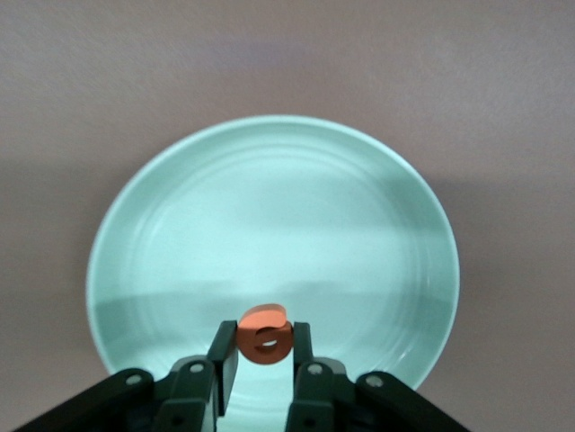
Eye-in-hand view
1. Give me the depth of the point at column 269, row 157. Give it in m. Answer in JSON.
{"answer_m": 0.183}
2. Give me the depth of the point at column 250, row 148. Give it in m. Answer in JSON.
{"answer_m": 0.178}
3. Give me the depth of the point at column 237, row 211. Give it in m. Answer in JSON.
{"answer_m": 0.191}
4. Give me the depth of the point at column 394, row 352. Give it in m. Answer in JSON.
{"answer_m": 0.214}
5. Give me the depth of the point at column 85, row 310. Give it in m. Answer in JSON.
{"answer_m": 0.202}
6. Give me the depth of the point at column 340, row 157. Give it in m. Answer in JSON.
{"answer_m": 0.182}
